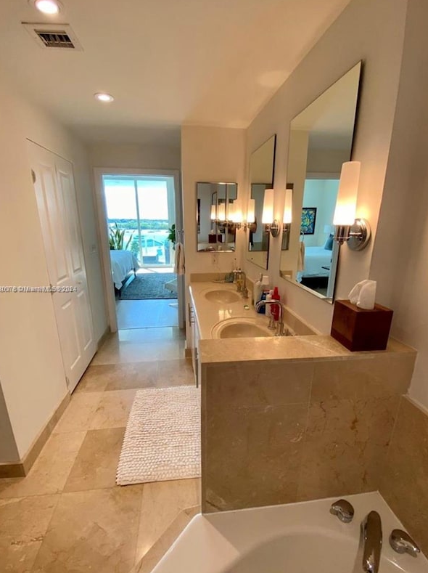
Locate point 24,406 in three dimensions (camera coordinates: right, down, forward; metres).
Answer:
(-1.24, 0.78, 1.65)

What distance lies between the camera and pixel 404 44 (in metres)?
0.80

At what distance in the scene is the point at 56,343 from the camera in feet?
7.01

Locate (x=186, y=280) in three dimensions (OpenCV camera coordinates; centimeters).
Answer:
(-32, -6, 287)

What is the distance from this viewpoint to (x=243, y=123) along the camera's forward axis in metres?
2.35

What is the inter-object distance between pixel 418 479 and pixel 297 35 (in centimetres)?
192

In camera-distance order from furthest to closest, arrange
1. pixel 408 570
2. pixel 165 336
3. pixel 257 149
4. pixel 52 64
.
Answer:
pixel 165 336, pixel 257 149, pixel 52 64, pixel 408 570

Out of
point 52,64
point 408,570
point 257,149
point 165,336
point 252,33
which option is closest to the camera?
point 408,570

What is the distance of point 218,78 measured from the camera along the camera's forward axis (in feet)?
5.27

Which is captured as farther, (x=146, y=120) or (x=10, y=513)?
(x=146, y=120)

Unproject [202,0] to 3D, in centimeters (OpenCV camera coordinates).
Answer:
(-4, -112, 102)

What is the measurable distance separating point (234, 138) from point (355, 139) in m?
1.76

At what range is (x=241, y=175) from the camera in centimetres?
259

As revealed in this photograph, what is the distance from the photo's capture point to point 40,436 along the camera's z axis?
1799mm

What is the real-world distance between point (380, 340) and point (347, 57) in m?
1.14

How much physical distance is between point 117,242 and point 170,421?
5.67m

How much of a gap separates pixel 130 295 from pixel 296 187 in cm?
457

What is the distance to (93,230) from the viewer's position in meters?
3.19

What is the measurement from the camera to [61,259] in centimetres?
228

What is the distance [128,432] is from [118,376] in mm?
814

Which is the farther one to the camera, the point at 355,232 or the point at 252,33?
the point at 252,33

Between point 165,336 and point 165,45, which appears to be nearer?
point 165,45

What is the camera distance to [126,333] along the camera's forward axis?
3671mm
